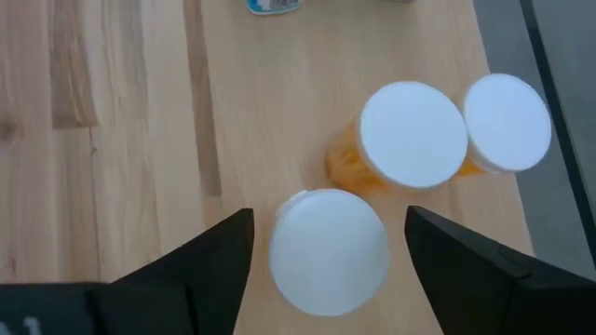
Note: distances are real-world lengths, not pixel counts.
The estimated distance from pixel <183, 161> to pixel <452, 260> is 11.1 inches.
The image puts pixel <440, 207> at a depth of 7.6 inches.
The distance from the camera to pixel <121, 86> comes out to 12.1 inches.
Measured from the camera, the farther of pixel <331, 137> and pixel <183, 161> is pixel <183, 161>.
As far as I can tell, pixel <435, 113> is 4.9 inches from the camera.
From the viewpoint of this photo, pixel <452, 260> is 3.0 inches away.
The distance from the camera to pixel <421, 256> is 3.7 inches.
The segment joining pixel <121, 86> and pixel <440, 207> has a length of 12.5 inches.
